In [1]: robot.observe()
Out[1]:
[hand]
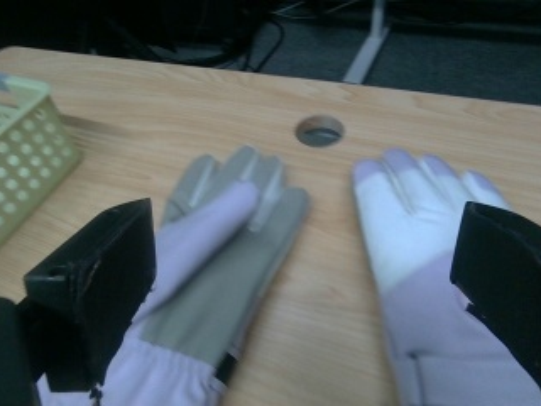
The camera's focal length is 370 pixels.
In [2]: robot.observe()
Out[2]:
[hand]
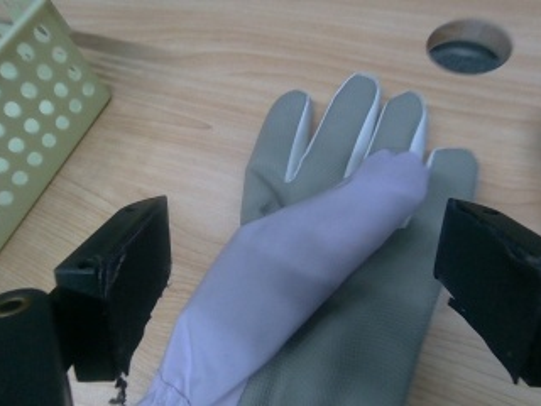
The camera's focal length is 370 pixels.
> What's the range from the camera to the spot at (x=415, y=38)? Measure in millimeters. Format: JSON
{"answer_mm": 249}
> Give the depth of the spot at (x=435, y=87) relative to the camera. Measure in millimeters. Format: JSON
{"answer_mm": 228}
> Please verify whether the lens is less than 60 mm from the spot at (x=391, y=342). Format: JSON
{"answer": false}
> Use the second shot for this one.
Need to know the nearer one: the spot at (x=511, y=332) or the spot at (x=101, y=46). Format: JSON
{"answer": "spot at (x=511, y=332)"}
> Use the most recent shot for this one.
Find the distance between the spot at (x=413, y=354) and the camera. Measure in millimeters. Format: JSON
{"answer_mm": 144}
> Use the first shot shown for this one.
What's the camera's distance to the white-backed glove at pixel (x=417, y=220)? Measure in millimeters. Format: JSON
{"answer_mm": 247}
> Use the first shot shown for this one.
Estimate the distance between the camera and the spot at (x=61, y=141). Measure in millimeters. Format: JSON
{"answer_mm": 354}
